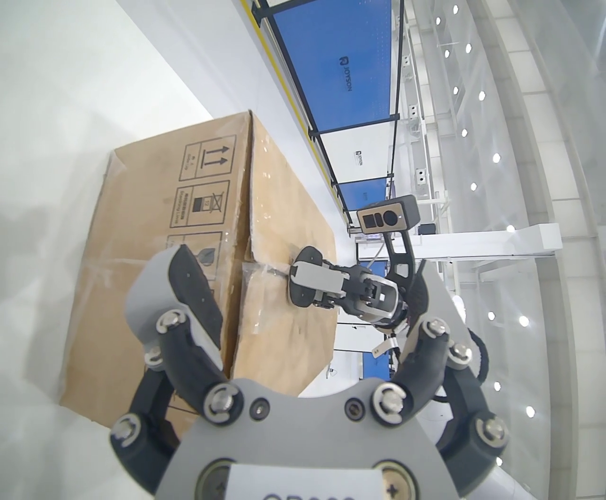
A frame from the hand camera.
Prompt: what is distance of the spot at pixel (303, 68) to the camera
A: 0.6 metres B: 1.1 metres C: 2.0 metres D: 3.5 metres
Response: C

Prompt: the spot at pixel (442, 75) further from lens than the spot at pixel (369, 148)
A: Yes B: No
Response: A

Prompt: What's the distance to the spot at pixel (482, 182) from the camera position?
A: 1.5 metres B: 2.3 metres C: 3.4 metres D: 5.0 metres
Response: D

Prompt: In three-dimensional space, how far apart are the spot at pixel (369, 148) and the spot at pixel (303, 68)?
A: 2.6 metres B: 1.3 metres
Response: B

